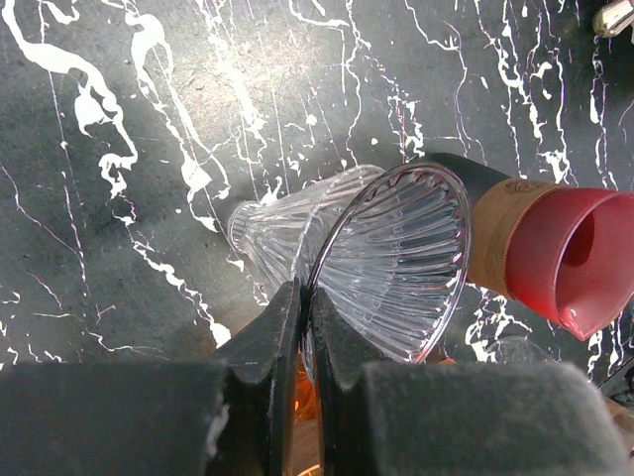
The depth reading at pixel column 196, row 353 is 25.8 centimetres.
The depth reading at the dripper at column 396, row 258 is 20.5 centimetres.
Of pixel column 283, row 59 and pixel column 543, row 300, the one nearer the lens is pixel column 543, row 300.
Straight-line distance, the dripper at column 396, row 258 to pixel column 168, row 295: 14.0 centimetres.
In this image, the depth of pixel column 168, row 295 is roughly 24.1 centimetres.
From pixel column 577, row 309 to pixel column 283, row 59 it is 21.9 centimetres.
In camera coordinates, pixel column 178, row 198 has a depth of 22.8 centimetres.
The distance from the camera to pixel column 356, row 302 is 20.6 centimetres.
